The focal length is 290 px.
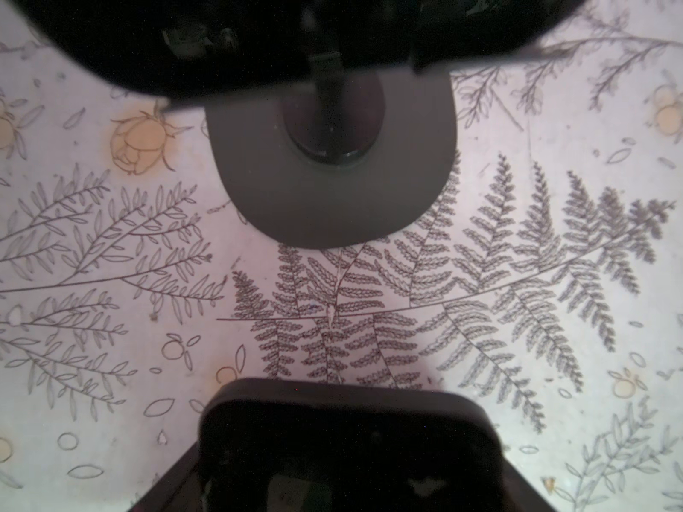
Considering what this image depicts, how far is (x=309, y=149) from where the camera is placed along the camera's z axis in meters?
0.093

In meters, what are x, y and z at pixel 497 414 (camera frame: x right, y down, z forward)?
(0.056, 0.053, 0.100)

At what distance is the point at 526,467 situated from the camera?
0.329 feet

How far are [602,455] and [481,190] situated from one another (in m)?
0.101

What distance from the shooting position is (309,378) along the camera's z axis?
9.8cm

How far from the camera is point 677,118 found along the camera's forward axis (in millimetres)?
103

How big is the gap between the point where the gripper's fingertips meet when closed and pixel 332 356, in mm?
23

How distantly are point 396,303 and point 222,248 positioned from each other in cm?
6.2

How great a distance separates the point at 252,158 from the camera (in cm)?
9.7

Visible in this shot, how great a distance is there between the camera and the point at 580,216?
102 millimetres

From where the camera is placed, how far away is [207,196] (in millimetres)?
98

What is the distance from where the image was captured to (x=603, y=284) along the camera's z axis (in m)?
0.102

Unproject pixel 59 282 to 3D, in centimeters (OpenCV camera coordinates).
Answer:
(-9.3, 0.8, 9.6)

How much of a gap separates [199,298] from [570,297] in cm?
13.0

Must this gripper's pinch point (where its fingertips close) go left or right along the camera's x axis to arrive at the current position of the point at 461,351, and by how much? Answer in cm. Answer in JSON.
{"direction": "right", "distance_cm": 4.2}

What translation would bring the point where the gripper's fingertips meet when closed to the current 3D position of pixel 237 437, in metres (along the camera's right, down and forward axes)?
(-0.025, -0.014, -0.025)

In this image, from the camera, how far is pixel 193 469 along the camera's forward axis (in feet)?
0.229

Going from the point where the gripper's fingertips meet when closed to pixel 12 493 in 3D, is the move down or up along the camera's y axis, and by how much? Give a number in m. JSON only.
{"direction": "down", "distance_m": 0.021}

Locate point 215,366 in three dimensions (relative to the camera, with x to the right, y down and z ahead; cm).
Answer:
(-4.3, 3.5, 9.7)

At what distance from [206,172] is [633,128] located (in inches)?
5.88

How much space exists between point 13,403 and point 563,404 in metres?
0.190
